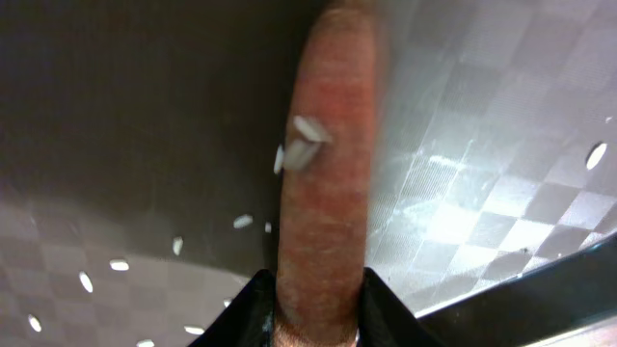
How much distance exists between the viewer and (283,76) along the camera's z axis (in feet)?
0.232

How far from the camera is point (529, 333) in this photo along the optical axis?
95mm

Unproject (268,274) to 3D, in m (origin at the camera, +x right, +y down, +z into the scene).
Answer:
(-0.012, 0.028, 0.088)

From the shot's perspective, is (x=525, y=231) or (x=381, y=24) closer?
(x=381, y=24)

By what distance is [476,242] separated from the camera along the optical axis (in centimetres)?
9.4

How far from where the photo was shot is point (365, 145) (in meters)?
0.072

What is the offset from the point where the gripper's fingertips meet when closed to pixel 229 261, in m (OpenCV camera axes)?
(-0.024, -0.007, 0.001)

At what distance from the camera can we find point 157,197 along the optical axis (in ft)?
0.280

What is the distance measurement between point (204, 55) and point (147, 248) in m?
0.060

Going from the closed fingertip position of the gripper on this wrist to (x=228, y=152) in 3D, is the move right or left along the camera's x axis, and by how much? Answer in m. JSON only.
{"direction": "left", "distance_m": 0.020}

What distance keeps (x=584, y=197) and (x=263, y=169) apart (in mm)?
89

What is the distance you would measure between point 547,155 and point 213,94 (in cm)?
8.5

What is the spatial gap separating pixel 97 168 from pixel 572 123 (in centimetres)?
12.0

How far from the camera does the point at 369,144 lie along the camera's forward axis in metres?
0.074

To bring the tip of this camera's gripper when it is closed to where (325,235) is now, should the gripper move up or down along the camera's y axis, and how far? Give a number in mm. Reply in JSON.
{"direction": "up", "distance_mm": 19}

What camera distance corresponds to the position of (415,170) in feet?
0.270

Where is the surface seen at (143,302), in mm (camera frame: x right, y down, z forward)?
(-56, 43, 104)

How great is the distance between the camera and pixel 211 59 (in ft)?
0.225

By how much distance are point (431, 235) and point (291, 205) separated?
4.5 cm

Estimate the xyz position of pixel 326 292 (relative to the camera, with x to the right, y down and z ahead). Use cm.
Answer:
(0.4, 2.9, 7.8)

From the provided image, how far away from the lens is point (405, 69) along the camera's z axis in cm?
7.0

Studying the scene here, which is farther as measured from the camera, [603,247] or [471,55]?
[603,247]

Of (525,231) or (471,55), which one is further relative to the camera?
(525,231)

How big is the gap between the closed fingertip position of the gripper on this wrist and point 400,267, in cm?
3.0
